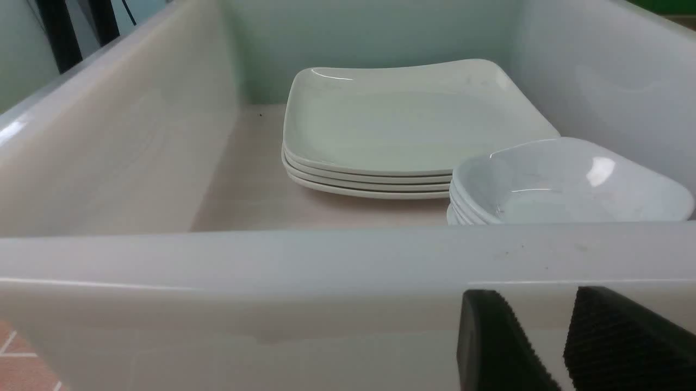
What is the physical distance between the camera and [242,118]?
562 mm

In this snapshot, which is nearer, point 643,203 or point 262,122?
point 643,203

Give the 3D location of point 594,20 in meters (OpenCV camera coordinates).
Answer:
(0.203, -0.151, 0.410)

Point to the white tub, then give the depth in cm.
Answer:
(326,255), 14.5 cm

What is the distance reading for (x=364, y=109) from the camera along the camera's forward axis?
530 mm

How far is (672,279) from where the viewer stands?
133mm

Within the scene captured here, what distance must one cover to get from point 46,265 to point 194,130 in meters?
0.297

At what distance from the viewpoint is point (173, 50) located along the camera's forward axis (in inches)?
15.35

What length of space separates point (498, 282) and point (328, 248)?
49mm

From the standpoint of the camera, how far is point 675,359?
0.279ft

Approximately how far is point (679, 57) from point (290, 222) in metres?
0.295

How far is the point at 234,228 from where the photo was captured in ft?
1.312

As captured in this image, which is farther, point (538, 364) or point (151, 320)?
point (151, 320)

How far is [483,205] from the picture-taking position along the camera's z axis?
30.4 cm

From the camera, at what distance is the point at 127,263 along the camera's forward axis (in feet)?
0.478

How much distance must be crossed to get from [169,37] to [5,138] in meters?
0.196

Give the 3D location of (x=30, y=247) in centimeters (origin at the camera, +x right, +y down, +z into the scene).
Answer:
(-9.8, 1.4, 15.2)

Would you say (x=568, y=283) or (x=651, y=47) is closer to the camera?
(x=568, y=283)
